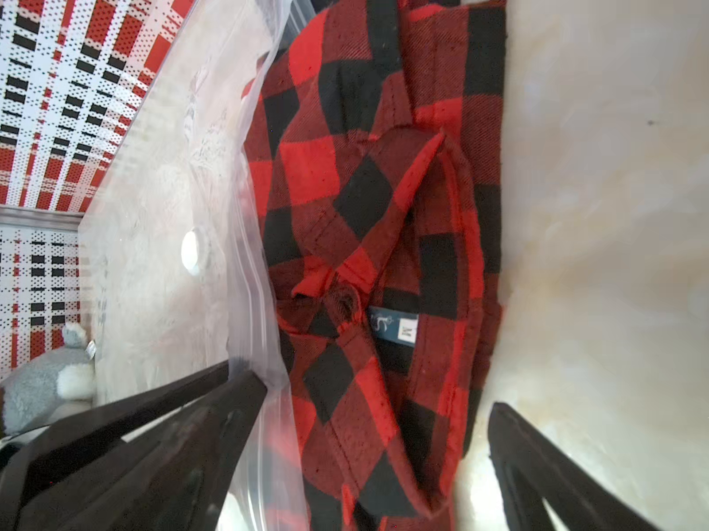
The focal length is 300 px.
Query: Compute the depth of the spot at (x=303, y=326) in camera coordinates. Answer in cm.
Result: 20.3cm.
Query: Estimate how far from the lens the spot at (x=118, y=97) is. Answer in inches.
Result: 21.1in.
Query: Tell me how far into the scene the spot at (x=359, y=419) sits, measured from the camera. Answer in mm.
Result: 157mm.
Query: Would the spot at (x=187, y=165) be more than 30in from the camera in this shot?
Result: No.
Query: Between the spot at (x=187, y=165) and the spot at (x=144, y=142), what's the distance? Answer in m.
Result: 0.175m.
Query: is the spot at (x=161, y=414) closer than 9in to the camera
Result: Yes.
